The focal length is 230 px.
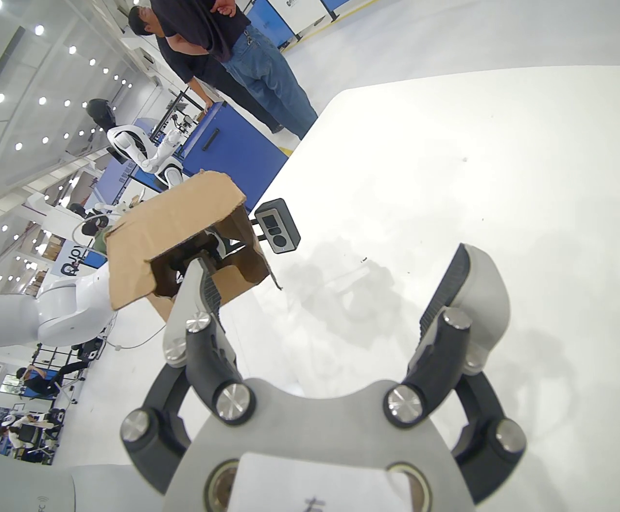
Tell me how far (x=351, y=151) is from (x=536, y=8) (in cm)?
187.2

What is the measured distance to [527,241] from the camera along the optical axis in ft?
0.789

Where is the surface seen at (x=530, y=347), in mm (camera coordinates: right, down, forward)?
(204, 85, 207)

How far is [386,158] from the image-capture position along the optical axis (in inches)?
17.25

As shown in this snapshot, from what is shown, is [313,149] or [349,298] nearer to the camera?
[349,298]

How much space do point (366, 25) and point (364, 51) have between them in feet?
2.414

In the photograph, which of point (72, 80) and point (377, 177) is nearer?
point (377, 177)

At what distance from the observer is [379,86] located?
1.853 feet

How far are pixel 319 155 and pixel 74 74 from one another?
23.181 feet

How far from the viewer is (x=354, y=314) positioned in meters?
0.341

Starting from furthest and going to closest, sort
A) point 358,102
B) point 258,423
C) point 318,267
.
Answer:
point 358,102
point 318,267
point 258,423

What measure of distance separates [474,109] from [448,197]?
168 mm

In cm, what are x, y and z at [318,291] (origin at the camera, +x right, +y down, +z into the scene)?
(1.8, 6.0, 40.5)

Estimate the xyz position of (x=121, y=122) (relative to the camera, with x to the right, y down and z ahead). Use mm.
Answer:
(-4122, -2922, 4846)

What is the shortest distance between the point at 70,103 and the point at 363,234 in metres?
7.309

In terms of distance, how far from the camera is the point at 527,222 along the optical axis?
0.812ft

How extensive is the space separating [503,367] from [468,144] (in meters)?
0.304

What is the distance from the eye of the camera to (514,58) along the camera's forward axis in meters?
1.115

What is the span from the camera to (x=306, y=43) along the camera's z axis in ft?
13.188

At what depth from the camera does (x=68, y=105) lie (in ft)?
14.667

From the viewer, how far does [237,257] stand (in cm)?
21.3

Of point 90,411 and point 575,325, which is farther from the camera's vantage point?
point 90,411

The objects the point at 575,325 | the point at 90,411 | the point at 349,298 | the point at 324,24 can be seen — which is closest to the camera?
the point at 575,325
